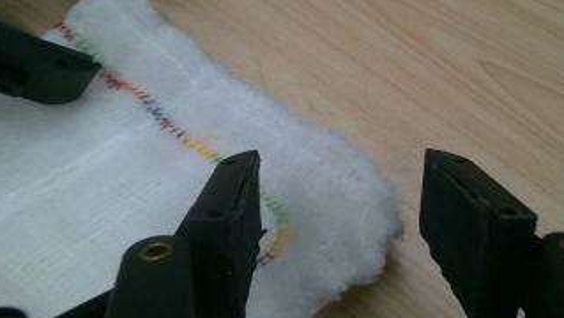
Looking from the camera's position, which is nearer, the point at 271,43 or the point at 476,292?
the point at 476,292

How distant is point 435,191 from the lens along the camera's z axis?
87 millimetres

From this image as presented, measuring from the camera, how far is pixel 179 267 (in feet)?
0.202

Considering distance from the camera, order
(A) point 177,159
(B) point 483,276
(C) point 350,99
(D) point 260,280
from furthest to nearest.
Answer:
(C) point 350,99 → (A) point 177,159 → (D) point 260,280 → (B) point 483,276

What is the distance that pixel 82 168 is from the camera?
14.1cm

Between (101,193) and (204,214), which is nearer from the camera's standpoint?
(204,214)

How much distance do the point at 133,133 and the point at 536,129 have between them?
0.151 meters

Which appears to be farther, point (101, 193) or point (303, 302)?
point (101, 193)

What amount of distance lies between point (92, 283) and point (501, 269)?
0.109m

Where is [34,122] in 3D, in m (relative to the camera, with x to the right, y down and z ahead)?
(-0.092, -0.014, 0.150)

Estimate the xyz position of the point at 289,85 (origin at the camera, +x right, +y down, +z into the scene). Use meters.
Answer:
(0.003, -0.029, 0.153)

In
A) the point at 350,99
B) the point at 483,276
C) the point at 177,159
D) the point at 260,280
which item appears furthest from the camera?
the point at 350,99

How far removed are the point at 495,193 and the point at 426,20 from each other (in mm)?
119

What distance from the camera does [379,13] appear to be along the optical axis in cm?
16.8

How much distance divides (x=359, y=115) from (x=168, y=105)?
7.2cm

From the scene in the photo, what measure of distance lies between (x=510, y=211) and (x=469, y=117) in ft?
0.285

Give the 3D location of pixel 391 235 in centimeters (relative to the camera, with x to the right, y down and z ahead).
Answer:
(2.8, 2.0, 9.7)

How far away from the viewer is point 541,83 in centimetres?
14.7

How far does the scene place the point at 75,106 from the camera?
0.492 feet

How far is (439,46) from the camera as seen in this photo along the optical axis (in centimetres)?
15.8

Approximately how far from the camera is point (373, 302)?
11.6cm

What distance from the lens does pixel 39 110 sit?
0.151m

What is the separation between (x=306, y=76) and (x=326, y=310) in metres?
0.088
